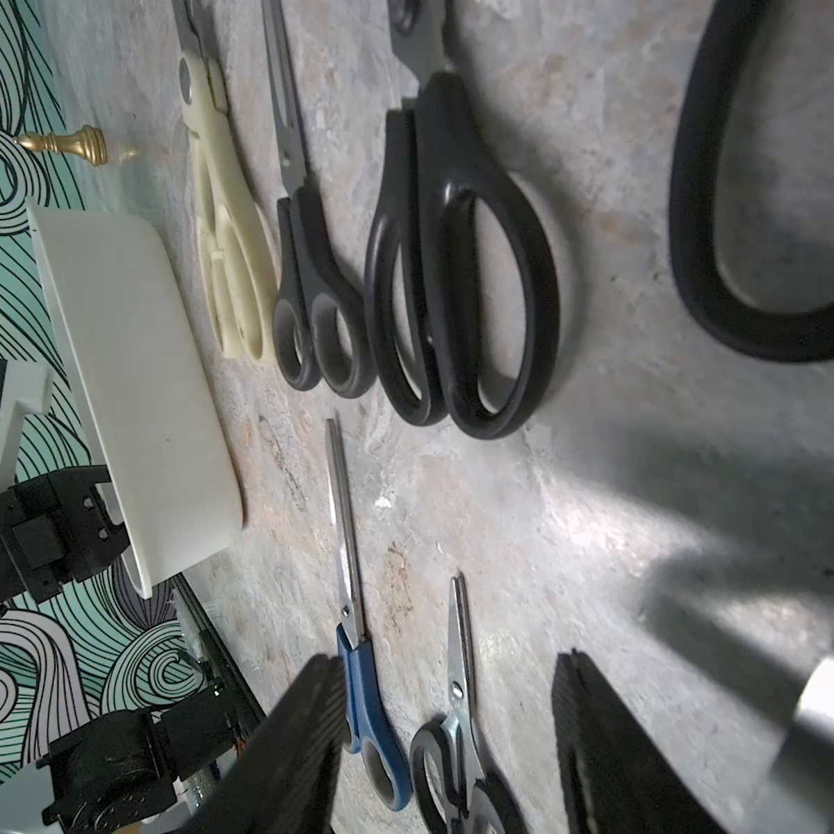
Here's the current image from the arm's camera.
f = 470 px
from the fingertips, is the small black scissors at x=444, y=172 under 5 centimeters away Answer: No
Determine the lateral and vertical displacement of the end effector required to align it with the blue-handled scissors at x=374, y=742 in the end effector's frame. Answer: 3.0 centimeters left; 13.2 centimeters down
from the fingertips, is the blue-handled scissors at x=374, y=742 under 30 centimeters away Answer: Yes
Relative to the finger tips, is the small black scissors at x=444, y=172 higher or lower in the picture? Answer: Higher
